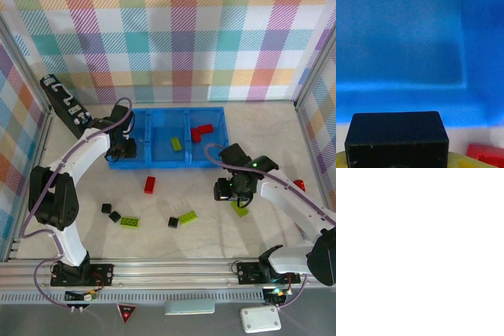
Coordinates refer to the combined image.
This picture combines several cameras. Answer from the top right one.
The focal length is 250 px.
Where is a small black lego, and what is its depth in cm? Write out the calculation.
Location: (396, 163)
Edges: (348, 166), (447, 164)
Span in pixels = √((447 - 348)² + (166 - 164)²) = 99 px
True span ≈ 3.1 cm
Depth = focal length × true span / span in pixels = 250 × 3.1 / 99 = 7.8 cm
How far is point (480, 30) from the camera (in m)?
0.171
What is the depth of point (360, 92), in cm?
18.7
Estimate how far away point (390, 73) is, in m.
0.199
